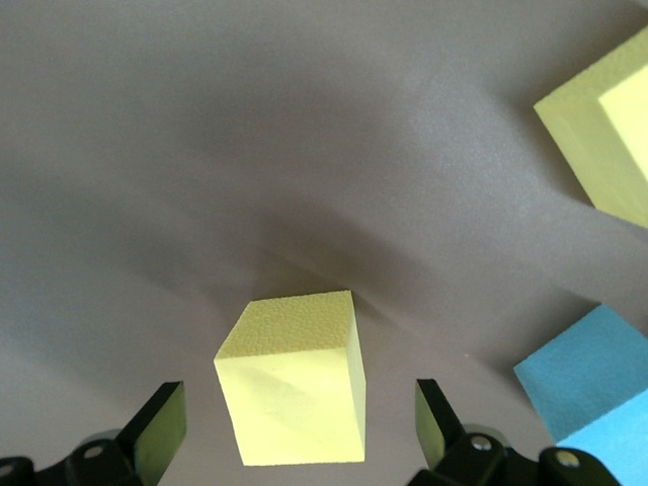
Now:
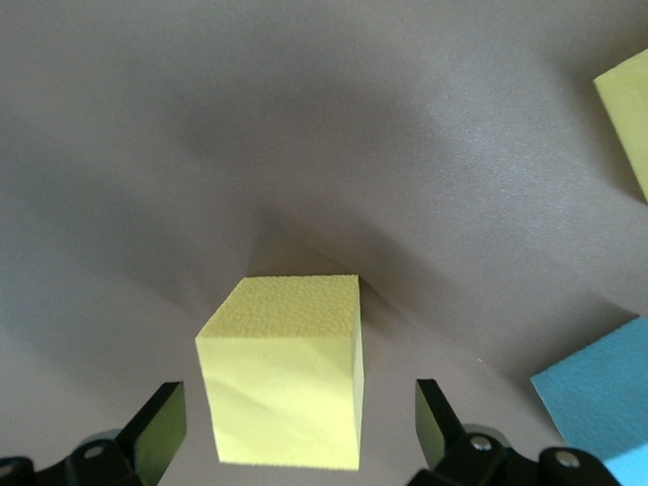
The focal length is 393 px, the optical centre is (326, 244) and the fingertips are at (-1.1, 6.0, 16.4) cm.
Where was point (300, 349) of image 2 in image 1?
[303, 361]
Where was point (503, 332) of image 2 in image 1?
[484, 328]
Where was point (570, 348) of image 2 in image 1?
[545, 338]
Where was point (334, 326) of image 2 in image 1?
[331, 339]
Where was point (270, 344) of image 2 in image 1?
[278, 359]
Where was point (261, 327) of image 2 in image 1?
[269, 345]
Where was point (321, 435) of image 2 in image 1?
[329, 435]
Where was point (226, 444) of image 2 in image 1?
[247, 449]
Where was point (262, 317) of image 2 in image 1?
[269, 336]
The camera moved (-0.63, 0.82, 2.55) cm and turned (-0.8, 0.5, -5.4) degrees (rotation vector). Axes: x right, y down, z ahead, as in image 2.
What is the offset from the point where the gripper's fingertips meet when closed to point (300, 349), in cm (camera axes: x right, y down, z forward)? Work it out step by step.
In image 1: (303, 361)
Lens distortion: small
Without the rotation = (303, 361) rotated by (0.8, -0.5, 5.4) degrees = (289, 352)
Disparity in x = 289 - 300 = -11 px
Pixels from centre = 289 - 326 = -37 px
Depth = (focal length * move right - pixels from centre * move ahead) / disparity = (393 * (-0.63) - (-37) * 2.55) / (-11) = (-247.59 - (-94.35)) / (-11) = -153.24 / (-11) = 13.9 cm
Right of the camera = (x - centre x) * depth / focal length = (300 - 326) * 13.9 / 393 = -0.9 cm
Down from the camera = (y - centre y) * depth / focal length = (349 - 244) * 13.9 / 393 = 3.7 cm
Offset = (right, down, depth) - fingertips = (-0.9, 3.7, 13.9) - (-1.1, 6.0, 16.4) = (0.2, -2.3, -2.5) cm
Between the fingers? no
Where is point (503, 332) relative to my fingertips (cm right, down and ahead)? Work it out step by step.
In image 1: (484, 328)
Lens distortion: small
Without the rotation = (484, 328) rotated by (0.8, -0.5, 5.4) degrees = (471, 336)
Disparity in x = 471 - 503 = -32 px
Pixels from centre = 471 - 326 = 145 px
Depth = (focal length * move right - pixels from centre * move ahead) / disparity = (393 * (-0.63) - 145 * 2.55) / (-32) = (-247.59 - 369.75) / (-32) = -617.34 / (-32) = 19.3 cm
Right of the camera = (x - centre x) * depth / focal length = (503 - 326) * 19.3 / 393 = 8.7 cm
Down from the camera = (y - centre y) * depth / focal length = (332 - 244) * 19.3 / 393 = 4.3 cm
Offset = (right, down, depth) - fingertips = (8.7, 4.3, 19.3) - (-1.1, 6.0, 16.4) = (9.8, -1.7, 2.9) cm
Between the fingers? no
